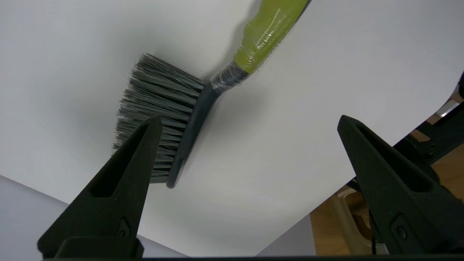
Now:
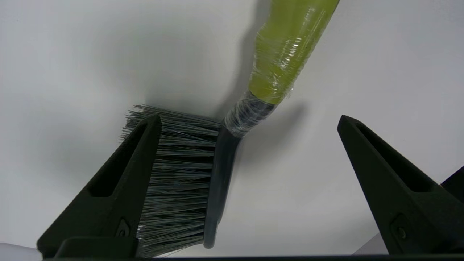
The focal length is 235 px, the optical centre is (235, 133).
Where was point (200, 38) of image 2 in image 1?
[208, 17]
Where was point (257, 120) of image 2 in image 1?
[233, 82]
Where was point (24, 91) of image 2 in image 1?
[54, 18]
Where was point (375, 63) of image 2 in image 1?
[321, 68]
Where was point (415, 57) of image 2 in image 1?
[346, 70]
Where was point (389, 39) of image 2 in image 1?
[331, 53]
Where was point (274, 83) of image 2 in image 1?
[251, 57]
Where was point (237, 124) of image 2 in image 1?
[219, 82]
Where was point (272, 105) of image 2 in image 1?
[246, 73]
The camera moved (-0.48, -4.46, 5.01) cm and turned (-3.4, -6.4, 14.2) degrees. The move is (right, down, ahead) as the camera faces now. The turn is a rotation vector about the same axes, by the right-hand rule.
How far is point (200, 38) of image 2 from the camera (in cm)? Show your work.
In image 1: (208, 17)
Lens distortion: small
Corrected for the turn = (208, 17) rotated by (3.4, 6.4, -14.2) degrees = (204, 8)
Shift in y = 8 - 38 = -30 px
Pixels from centre = 8 - 133 = -125 px
Depth = (focal length × move down - pixels from centre × move ahead) / shift = (235 × (-4.46) - (-125) × 5.01) / (-30) = (-1048.1 - (-626.25)) / (-30) = -421.85 / (-30) = 14.1 cm
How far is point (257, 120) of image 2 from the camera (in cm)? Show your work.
In image 1: (233, 82)
Lens distortion: small
Corrected for the turn = (233, 82) rotated by (3.4, 6.4, -14.2) degrees = (245, 66)
Shift in y = 66 - 120 = -54 px
Pixels from centre = 66 - 133 = -67 px
Depth = (focal length × move down - pixels from centre × move ahead) / shift = (235 × (-4.46) - (-67) × 5.01) / (-54) = (-1048.1 - (-335.67)) / (-54) = -712.43 / (-54) = 13.2 cm
